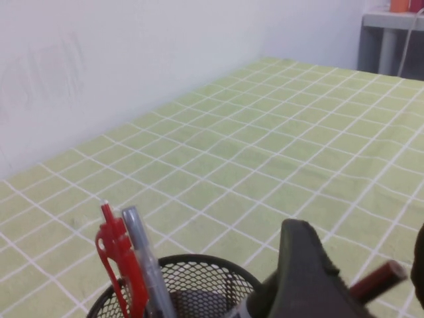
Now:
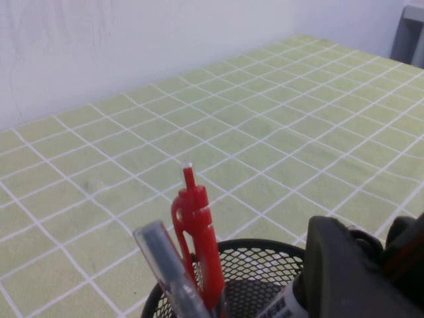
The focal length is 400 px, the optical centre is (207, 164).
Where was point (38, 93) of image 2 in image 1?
[24, 145]
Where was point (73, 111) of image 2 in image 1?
[58, 157]
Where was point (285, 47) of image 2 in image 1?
[249, 71]
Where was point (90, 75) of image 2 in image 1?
[70, 122]
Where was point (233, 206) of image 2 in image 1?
[205, 223]
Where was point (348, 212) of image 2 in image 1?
[307, 215]
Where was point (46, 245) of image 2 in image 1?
[40, 279]
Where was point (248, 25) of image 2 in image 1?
[212, 56]
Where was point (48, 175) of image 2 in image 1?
[38, 218]
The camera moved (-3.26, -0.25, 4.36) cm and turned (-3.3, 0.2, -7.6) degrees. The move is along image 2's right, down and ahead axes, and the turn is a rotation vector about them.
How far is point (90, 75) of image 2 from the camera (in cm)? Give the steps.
Match in image 1: (70, 122)
Lens distortion: small
With the camera's turn undone = (70, 122) rotated by (3.3, -0.2, 7.6) degrees = (76, 80)
Shift in x = 76 - 90 = -14 px
Pixels from centre = 76 - 207 = -131 px
Depth = (focal length · move right - pixels from centre · move ahead) / shift = (400 · (-3.26) - (-131) · 4.36) / (-14) = (-1304 - (-571.16)) / (-14) = -732.84 / (-14) = 52.3 cm
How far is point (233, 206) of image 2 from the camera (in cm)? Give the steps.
Match in image 1: (205, 223)
Lens distortion: small
With the camera's turn undone = (205, 223) rotated by (3.3, -0.2, 7.6) degrees = (197, 199)
Shift in x = 197 - 233 = -36 px
Pixels from centre = 197 - 207 = -10 px
Depth = (focal length · move right - pixels from centre · move ahead) / shift = (400 · (-3.26) - (-10) · 4.36) / (-36) = (-1304 - (-43.6)) / (-36) = -1260.4 / (-36) = 35.0 cm
